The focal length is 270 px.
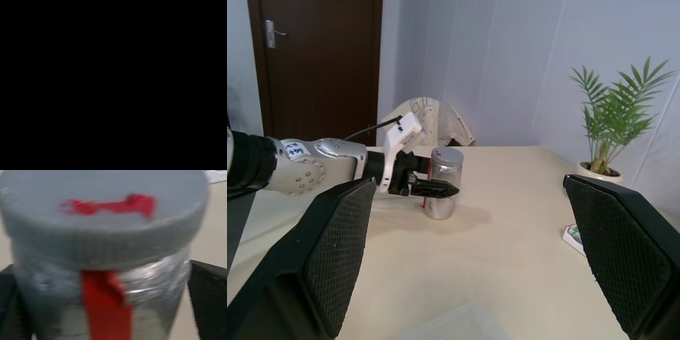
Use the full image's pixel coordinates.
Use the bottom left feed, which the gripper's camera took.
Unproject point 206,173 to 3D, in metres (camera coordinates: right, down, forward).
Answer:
(0.094, -0.083, 0.277)

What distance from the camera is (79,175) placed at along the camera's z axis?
0.213 feet

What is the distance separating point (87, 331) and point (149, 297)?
17 mm

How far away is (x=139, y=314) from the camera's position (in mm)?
63

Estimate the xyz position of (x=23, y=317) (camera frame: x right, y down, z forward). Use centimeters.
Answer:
(-2.5, 1.7, 7.2)

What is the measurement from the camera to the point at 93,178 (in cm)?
6.4

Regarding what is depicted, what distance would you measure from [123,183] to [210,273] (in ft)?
0.123

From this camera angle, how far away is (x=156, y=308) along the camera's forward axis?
0.066 m

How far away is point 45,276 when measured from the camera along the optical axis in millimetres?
60

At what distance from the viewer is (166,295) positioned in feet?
0.216

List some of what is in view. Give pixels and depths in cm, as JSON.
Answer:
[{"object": "lid", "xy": [102, 198], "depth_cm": 5.9}]

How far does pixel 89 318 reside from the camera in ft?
0.201

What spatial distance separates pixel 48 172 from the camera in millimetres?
66
